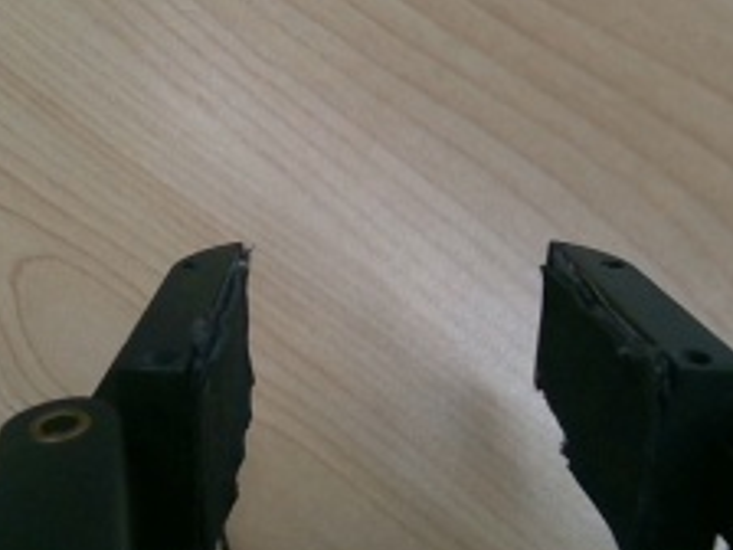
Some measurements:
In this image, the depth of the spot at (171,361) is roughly 7 cm.
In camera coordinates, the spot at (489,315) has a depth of 15 cm.
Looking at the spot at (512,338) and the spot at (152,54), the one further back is the spot at (152,54).
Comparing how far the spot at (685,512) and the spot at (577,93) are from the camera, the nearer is the spot at (685,512).
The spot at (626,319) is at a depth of 8 cm.
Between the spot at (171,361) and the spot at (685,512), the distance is 6 cm.
